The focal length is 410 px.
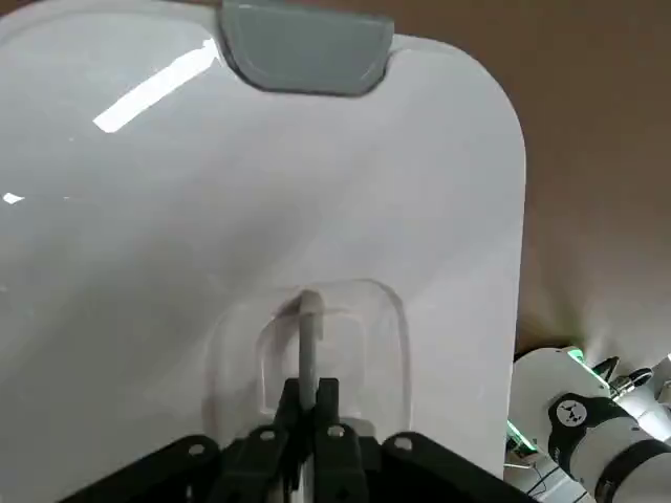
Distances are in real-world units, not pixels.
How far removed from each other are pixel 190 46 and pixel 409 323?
0.14m

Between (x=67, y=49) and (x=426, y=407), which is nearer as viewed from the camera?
(x=67, y=49)

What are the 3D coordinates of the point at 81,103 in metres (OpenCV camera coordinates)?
(-0.076, -0.044, 0.119)

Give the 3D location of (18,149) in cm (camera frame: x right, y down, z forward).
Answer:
(-9.2, -3.0, 11.6)

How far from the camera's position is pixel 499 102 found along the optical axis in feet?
0.57

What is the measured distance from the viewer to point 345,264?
171mm

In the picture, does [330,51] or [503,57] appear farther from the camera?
[503,57]

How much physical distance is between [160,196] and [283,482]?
9.6cm

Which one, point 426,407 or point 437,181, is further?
point 426,407

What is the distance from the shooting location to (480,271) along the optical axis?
0.19 metres

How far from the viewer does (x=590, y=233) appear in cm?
48.8

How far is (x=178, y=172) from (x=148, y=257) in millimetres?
31

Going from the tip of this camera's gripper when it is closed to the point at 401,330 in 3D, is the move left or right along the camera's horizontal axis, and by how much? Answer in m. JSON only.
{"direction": "right", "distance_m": 0.038}

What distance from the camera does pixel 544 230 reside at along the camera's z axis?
47.0cm

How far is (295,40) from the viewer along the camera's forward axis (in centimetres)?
13.7

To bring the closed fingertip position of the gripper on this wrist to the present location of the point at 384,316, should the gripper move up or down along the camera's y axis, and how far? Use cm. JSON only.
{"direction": "up", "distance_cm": 2.6}

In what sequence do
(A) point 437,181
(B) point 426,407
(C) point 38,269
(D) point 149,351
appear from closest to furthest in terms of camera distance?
(C) point 38,269, (D) point 149,351, (A) point 437,181, (B) point 426,407

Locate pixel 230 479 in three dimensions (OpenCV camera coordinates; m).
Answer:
(-0.022, 0.046, 0.083)

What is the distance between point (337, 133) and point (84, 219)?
91 mm

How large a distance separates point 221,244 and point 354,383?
0.09 metres

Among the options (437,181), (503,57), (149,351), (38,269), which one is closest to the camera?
(38,269)

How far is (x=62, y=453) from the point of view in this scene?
14.5 centimetres

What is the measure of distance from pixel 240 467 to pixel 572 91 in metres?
0.43

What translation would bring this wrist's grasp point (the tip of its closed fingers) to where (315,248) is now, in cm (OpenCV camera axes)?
(0.0, -5.6, 0.9)

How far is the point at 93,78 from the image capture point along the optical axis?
11.9 centimetres

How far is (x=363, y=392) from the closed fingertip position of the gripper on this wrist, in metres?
0.04

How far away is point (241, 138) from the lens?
5.51 inches
